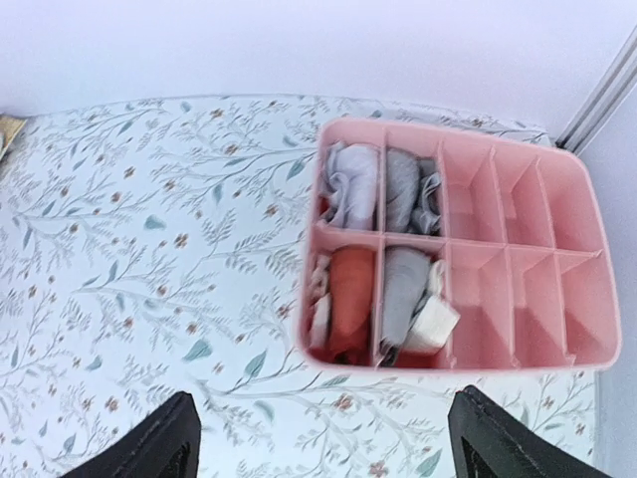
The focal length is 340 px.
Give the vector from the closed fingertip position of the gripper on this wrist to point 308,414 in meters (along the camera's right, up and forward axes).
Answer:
(-0.013, -0.113, 0.192)

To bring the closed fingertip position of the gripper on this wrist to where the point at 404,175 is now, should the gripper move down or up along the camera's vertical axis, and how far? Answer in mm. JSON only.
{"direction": "up", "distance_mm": 112}

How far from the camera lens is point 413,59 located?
37.2cm

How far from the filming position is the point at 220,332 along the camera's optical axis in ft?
1.043

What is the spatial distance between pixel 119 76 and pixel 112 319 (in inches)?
13.92

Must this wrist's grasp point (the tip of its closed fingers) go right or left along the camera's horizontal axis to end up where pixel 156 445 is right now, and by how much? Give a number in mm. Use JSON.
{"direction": "left", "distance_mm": 42}

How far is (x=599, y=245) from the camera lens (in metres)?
0.267

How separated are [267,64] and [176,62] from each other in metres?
0.129

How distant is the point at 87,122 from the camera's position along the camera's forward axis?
0.450m

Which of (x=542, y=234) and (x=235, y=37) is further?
(x=235, y=37)

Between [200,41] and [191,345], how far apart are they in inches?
14.35

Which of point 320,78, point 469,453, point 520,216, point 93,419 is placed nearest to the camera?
point 469,453

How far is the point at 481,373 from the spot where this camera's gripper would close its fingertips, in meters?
0.205

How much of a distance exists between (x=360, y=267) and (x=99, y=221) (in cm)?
33.2

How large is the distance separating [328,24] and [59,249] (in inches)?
17.40

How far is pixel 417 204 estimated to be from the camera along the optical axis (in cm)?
32.3

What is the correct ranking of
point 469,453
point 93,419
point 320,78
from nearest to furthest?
point 469,453, point 93,419, point 320,78

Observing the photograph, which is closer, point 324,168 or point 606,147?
point 324,168

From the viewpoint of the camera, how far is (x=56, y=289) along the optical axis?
0.334m

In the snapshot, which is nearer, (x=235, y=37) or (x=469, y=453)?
(x=469, y=453)

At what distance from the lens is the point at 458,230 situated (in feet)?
1.172

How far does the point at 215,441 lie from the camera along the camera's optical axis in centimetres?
27.2

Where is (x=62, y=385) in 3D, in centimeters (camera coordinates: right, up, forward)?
(-29.7, -17.2, 28.6)

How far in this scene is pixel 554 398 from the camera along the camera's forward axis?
277mm

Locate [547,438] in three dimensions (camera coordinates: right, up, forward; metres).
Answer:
(0.242, -0.215, 0.259)

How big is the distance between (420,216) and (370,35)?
224 millimetres

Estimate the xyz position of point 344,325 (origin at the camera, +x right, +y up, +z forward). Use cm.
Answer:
(2.0, -7.3, 27.1)
